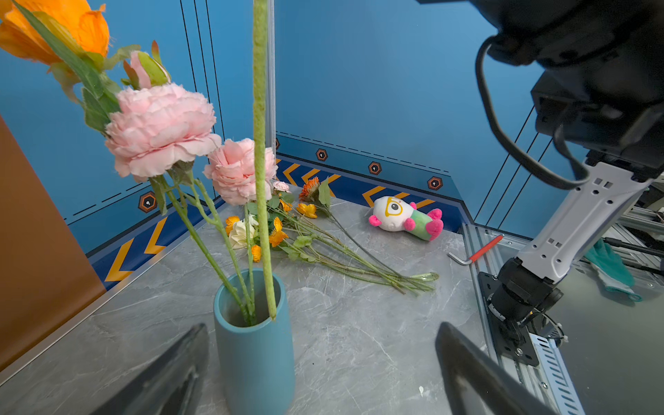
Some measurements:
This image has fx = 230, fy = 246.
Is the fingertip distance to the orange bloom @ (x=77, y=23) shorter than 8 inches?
no
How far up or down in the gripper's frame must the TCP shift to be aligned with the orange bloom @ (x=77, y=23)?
up: 5 inches
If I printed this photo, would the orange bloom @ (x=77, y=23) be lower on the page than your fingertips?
no
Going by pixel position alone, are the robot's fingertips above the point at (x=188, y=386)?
yes
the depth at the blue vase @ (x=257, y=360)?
9 inches
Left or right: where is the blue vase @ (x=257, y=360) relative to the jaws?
left
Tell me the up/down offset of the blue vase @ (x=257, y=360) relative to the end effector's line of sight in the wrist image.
down: 6 inches
